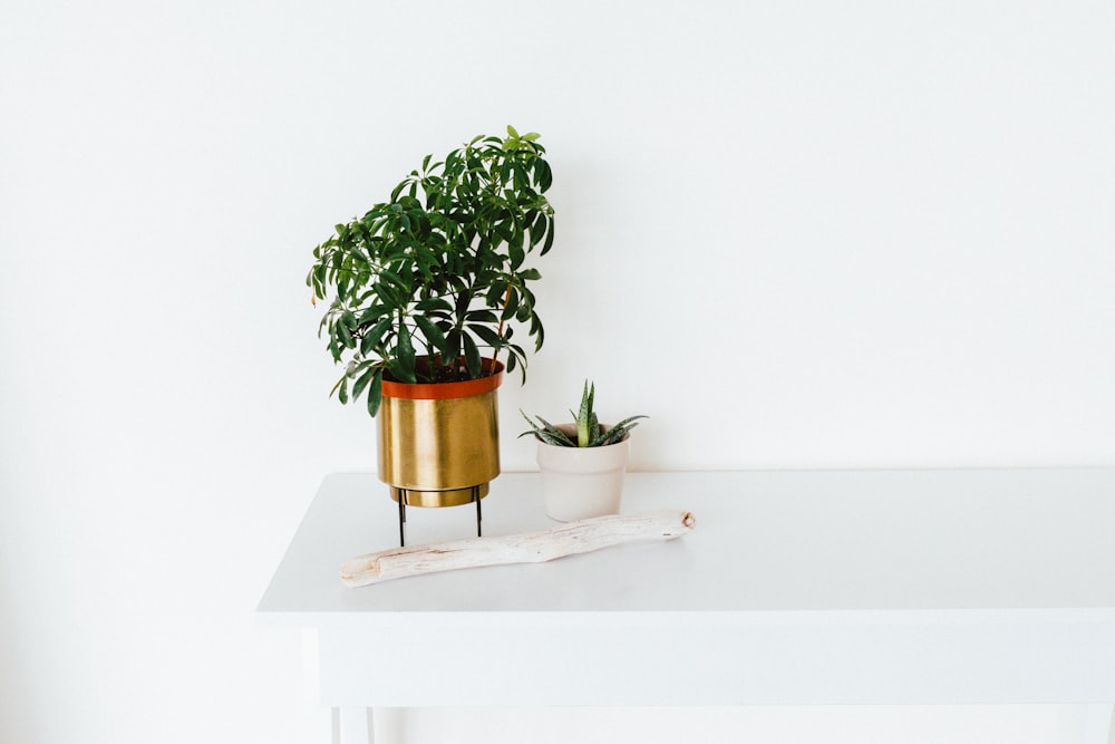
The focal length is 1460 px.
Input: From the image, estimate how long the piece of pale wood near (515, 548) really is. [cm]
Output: around 42 cm
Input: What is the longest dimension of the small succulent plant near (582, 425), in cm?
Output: Somewhere around 16 cm.
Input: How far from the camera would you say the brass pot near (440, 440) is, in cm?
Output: It's about 175 cm away.
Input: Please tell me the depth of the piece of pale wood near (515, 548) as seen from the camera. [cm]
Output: Approximately 175 cm.
